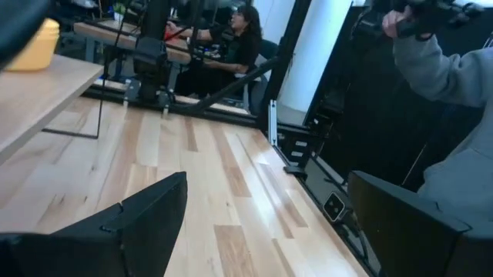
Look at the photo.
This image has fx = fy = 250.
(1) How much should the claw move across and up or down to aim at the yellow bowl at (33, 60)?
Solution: Left by 28.2 cm and up by 4.5 cm
